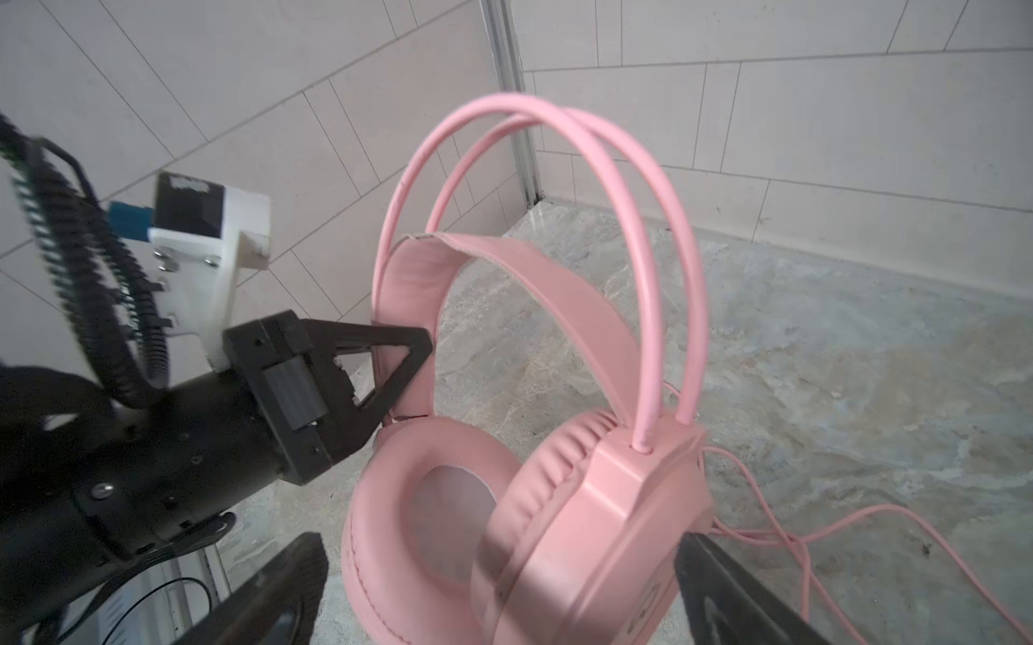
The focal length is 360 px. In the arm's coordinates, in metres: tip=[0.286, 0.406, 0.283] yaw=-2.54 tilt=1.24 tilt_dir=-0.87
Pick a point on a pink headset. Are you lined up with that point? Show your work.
Pink headset: at (559, 503)
Spot straight below the gripper: (508, 572)
Gap right in the picture ~ 0.018 m
Gap up in the picture ~ 0.013 m
Picture right, in the arm's axes = (cos(yaw), sin(yaw)) = (cos(-2.54), sin(-2.54)) = (-0.824, -0.566)
Picture up, in the arm's axes = (-sin(yaw), cos(yaw)) = (0.566, -0.824)
Move = gap right * picture right + gap up * picture up = 0.018 * (-0.824, -0.566) + 0.013 * (0.566, -0.824) = (-0.007, -0.021) m
Target = tip + move = (0.286, 0.406) + (-0.007, -0.021) = (0.279, 0.385) m
Distance to move = sqrt((-0.007)**2 + (-0.021)**2) = 0.022 m
Lined up (within 0.02 m)? 0.022 >= 0.02, so no
